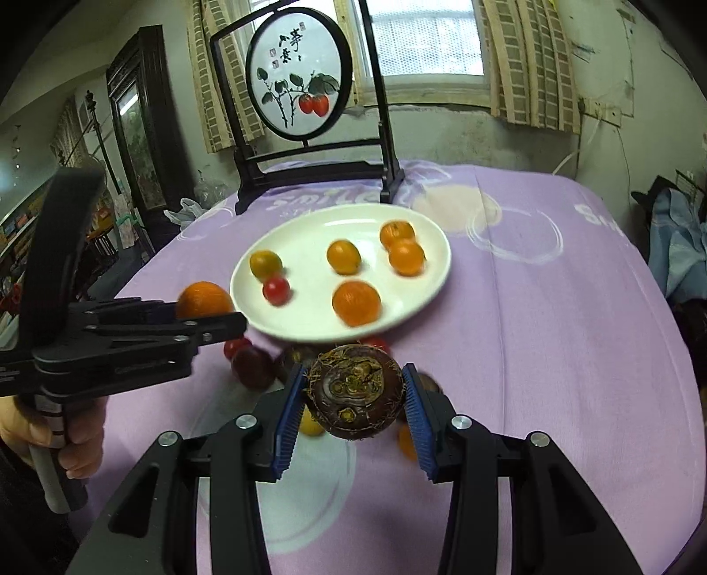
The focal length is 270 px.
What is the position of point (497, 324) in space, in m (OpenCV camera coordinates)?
(0.135, 0.021, 0.233)

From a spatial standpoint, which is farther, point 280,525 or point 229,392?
point 229,392

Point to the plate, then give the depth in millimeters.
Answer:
(309, 221), 394 millimeters

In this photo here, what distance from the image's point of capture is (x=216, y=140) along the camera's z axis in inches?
37.26

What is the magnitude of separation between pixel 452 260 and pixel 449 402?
0.26 m

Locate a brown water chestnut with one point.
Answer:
(355, 392)

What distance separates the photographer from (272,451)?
0.07 metres

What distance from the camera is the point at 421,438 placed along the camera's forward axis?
8.0cm

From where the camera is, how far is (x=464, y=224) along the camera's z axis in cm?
35.9

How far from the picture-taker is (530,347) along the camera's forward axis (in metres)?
0.21

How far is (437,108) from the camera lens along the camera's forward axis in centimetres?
81.6

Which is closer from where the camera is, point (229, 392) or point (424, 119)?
point (229, 392)

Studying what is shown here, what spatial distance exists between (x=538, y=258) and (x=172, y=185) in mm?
1738

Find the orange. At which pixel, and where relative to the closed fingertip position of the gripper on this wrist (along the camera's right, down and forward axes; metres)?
[203, 299], offset (-0.104, -0.038, 0.035)

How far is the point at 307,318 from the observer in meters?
0.27

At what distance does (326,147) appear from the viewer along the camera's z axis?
473 millimetres

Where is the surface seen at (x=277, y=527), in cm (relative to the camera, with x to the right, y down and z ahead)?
(-5.5, 15.8, 13.7)

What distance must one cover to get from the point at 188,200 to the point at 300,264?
1.13m

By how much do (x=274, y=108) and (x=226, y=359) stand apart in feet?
1.70
